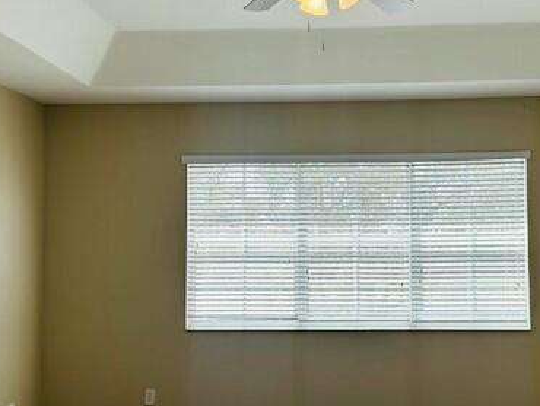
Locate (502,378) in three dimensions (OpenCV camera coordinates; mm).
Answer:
(1665, 1260, 4526)

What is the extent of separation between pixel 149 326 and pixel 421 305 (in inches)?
78.7

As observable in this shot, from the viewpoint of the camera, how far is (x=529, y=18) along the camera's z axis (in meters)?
3.95

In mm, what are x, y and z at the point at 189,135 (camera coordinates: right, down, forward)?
(-591, -499, 4996)

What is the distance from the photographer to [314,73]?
14.3 feet

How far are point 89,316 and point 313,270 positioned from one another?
5.53 feet

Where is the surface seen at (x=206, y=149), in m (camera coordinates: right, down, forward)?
(-0.46, -0.39, 4.97)

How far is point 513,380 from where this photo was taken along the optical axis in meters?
4.51

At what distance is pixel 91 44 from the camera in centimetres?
434

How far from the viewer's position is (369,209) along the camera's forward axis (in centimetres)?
478

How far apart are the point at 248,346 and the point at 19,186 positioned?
1955mm

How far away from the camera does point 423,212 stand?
186 inches

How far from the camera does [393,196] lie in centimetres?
476

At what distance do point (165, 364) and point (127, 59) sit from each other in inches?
85.5

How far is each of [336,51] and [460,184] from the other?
1.33 metres

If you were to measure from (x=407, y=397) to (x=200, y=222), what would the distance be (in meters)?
1.98

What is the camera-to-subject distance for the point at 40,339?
16.4ft

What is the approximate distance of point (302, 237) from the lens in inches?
190
